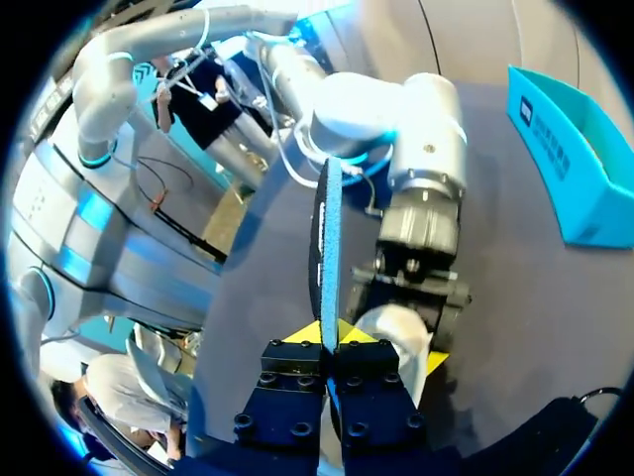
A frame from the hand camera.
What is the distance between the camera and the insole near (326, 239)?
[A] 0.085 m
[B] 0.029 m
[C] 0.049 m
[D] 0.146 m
[A]
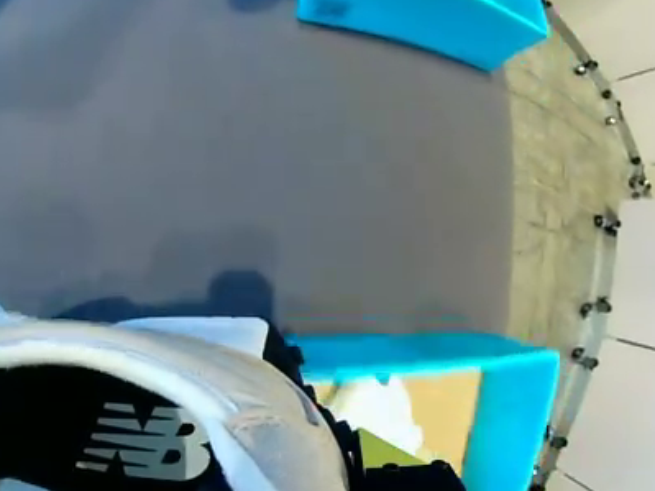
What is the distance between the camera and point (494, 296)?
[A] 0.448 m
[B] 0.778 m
[A]
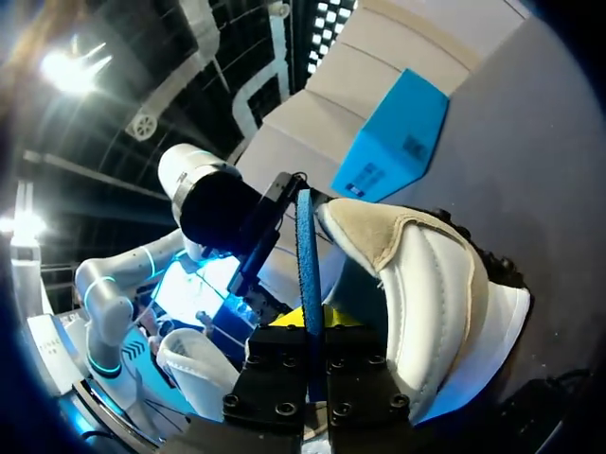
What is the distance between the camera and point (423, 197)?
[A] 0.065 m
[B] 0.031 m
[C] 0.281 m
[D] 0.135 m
[C]
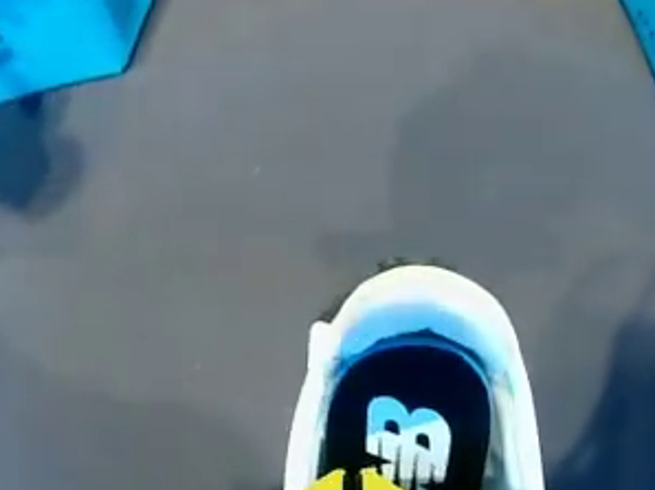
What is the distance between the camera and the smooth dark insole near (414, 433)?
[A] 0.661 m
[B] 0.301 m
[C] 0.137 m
[C]
